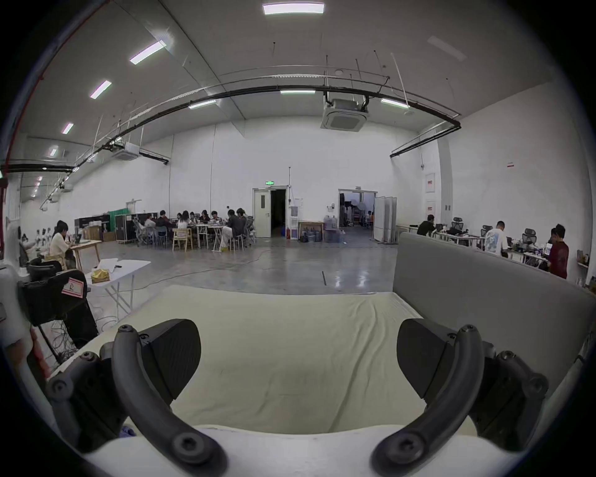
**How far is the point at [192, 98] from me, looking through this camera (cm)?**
About 398.0 centimetres.

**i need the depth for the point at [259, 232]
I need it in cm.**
Its depth is about 733.1 centimetres.

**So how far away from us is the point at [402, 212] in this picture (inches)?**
The point at [402, 212] sits about 277.9 inches away.

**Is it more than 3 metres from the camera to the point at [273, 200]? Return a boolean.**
True

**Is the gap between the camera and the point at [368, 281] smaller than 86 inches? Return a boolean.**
False

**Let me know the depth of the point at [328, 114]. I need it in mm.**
Close to 3202 millimetres.

